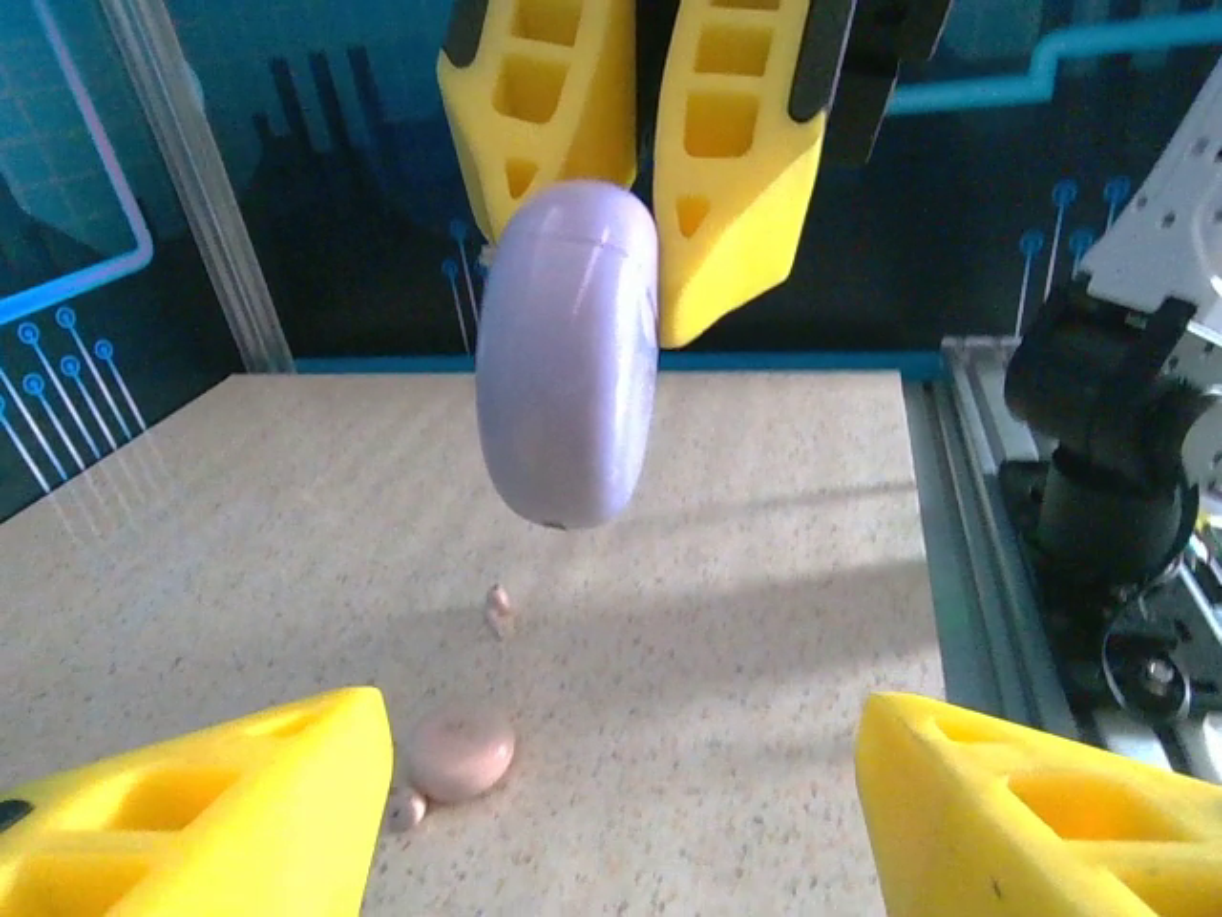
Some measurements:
Looking at the image, the pink round puck is positioned relative to the lilac charging case near <566, 354> in this vertical direction: down.
the depth move for the lilac charging case near <566, 354> to reach the pink round puck, relative to the camera, is farther
